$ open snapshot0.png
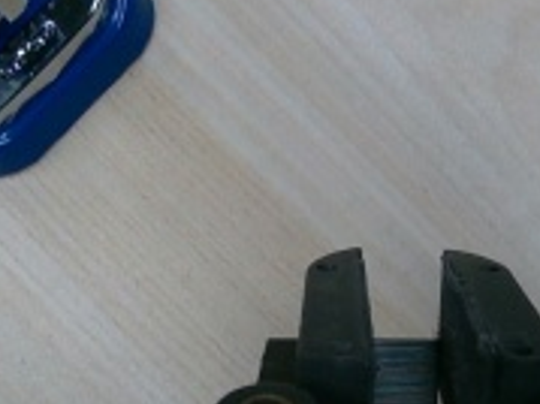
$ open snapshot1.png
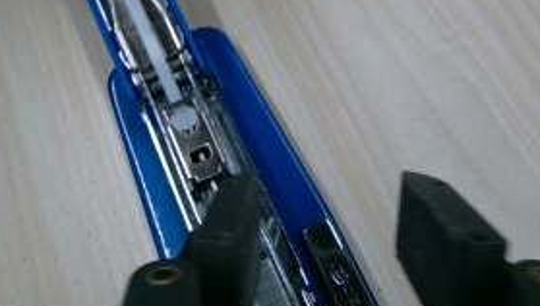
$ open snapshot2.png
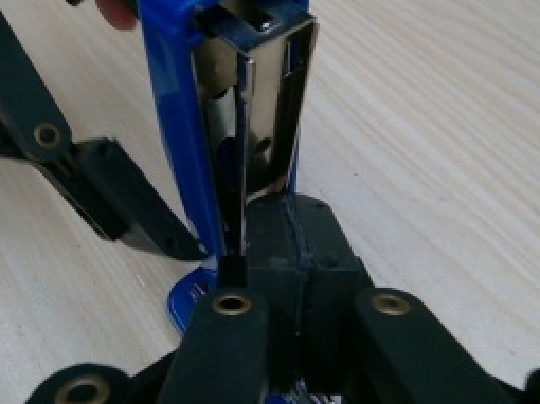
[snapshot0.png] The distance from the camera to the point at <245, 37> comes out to 15 centimetres.
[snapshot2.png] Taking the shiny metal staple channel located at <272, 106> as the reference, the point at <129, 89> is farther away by 12 centimetres.
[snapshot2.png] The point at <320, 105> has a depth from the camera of 22 centimetres.
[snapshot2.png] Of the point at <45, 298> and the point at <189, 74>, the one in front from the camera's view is the point at <189, 74>.
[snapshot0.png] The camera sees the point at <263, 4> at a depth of 15 centimetres.
